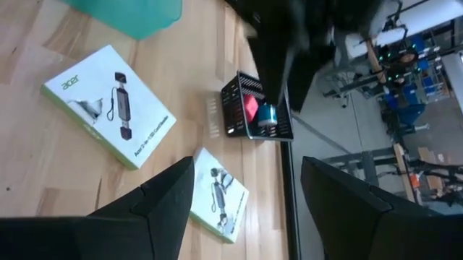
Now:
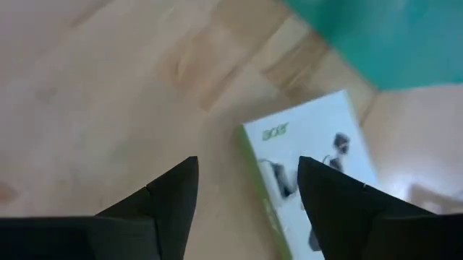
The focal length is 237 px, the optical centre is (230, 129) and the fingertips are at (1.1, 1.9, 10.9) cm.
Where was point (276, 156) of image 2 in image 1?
[79, 97]
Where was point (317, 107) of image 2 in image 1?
[95, 59]
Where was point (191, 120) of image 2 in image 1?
out of view
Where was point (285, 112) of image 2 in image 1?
[72, 68]
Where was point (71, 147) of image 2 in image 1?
out of view
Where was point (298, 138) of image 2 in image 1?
[89, 82]
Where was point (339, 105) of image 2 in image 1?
[110, 54]
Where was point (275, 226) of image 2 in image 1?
[98, 137]
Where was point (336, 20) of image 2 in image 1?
out of view
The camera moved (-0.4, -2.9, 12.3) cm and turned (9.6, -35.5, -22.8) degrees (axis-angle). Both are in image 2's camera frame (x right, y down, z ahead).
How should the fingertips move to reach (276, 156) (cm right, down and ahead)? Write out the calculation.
In image 1: (79, 97)
Lens distortion: small
With the camera's turn undone = (79, 97) rotated by (-9.6, 35.5, 22.8) degrees = (253, 119)
Shift in y = 119 - 156 = -37 px
Pixels from centre = 119 - 129 = -10 px
Depth = (focal length * move down - pixels from centre * move ahead) / shift = (237 * (-2.9) - (-10) * 12.3) / (-37) = (-687.3 - (-123)) / (-37) = -564.3 / (-37) = 15.3 cm
Right of the camera = (x - centre x) * depth / focal length = (276 - 230) * 15.3 / 237 = 3.0 cm
Down from the camera = (y - centre y) * depth / focal length = (156 - 129) * 15.3 / 237 = 1.7 cm
From the fingertips = (right, down, depth) - fingertips = (3.0, 1.7, 15.3) - (1.1, 1.9, 10.9) = (1.9, -0.2, 4.4) cm
Would the fingertips close on that exact spot? no
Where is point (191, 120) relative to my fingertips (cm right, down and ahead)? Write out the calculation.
In image 1: out of view, so can't triangulate
Estimated depth ~ 14.6 cm
Right of the camera = (x - centre x) * depth / focal length = (191 - 230) * 14.6 / 237 = -2.4 cm
Down from the camera = (y - centre y) * depth / focal length = (120 - 129) * 14.6 / 237 = -0.6 cm
From the fingertips = (right, down, depth) - fingertips = (-2.4, -0.6, 14.6) - (1.1, 1.9, 10.9) = (-3.5, -2.5, 3.7) cm
Would the fingertips close on that exact spot? no
